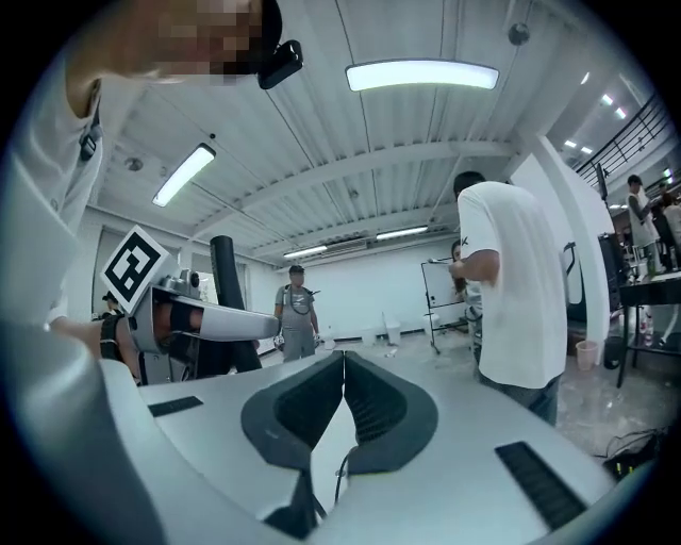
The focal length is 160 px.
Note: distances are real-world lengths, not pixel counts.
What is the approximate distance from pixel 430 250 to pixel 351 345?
3518 mm

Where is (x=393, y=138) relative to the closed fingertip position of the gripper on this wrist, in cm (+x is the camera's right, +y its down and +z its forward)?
(56.5, -160.8, 136.3)

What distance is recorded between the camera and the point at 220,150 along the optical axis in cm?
120.4

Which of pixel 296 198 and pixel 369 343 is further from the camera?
pixel 369 343

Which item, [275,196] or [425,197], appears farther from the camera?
[425,197]

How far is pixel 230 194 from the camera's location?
1.89 meters

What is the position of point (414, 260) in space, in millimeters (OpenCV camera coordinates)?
(2051, -441, 4470)

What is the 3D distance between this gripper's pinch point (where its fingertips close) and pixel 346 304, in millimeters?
4735

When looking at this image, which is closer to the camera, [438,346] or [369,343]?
[438,346]

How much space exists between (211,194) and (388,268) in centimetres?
434.5

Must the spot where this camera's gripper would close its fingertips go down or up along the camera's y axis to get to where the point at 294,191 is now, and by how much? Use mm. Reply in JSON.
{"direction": "up", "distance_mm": 1155}

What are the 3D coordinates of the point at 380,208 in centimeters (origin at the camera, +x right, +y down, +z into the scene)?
(70.9, -131.6, 297.3)

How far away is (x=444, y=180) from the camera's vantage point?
220.9 cm

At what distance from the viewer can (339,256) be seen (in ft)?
15.15

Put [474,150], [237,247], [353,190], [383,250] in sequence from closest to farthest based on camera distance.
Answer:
[474,150] < [353,190] < [237,247] < [383,250]

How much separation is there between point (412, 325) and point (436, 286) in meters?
1.90

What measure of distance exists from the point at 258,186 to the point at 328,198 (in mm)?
1096

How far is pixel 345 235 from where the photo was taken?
162.33 inches

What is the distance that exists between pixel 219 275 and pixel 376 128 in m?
2.00

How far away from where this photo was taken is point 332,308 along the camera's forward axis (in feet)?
15.89

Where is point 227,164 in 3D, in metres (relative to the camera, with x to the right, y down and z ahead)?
(-1.358, -1.289, 1.407)

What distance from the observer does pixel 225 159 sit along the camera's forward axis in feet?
4.37

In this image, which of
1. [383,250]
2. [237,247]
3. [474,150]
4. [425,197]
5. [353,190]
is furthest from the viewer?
[383,250]

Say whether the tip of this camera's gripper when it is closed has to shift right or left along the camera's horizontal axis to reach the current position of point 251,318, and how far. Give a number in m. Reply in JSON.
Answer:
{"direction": "left", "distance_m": 0.080}

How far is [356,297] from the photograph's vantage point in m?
4.73

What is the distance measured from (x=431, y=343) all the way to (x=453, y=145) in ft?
11.58

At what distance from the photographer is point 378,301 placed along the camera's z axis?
458.5 centimetres
